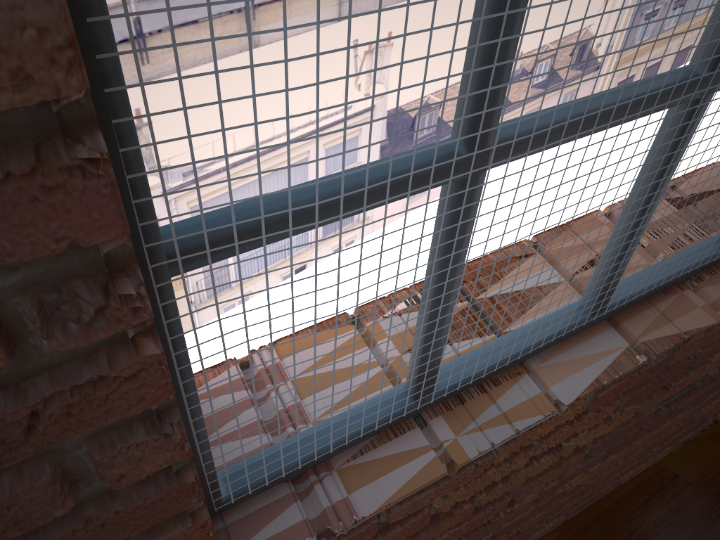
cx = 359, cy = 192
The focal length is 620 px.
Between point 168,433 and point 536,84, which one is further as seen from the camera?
point 536,84

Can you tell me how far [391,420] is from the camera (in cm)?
72

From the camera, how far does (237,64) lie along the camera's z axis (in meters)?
4.60

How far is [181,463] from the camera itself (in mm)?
435

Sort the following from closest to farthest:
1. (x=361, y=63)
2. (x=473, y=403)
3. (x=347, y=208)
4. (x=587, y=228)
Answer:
(x=347, y=208) → (x=473, y=403) → (x=587, y=228) → (x=361, y=63)

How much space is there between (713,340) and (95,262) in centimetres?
100

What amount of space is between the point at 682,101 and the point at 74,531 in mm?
659

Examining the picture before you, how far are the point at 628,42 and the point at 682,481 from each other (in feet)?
27.1

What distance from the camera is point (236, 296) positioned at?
617cm

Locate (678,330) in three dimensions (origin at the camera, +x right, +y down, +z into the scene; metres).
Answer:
(0.48, 0.21, 0.92)

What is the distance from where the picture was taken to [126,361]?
1.13ft

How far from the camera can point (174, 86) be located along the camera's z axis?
14.3ft

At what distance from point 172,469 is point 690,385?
1.08 metres

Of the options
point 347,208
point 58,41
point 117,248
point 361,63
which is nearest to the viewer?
point 58,41

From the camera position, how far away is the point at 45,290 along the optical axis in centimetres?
30

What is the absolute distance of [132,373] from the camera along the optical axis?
348mm

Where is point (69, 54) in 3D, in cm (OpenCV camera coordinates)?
(-10, -5, 22)

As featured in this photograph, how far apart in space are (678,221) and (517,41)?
0.79m

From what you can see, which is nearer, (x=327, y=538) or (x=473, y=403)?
(x=327, y=538)

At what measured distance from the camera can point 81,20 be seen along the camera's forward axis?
0.30m

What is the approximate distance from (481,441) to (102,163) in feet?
2.18

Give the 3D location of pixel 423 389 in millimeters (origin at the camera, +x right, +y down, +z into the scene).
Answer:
(73, 226, 706)

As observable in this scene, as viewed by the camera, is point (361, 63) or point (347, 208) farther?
point (361, 63)
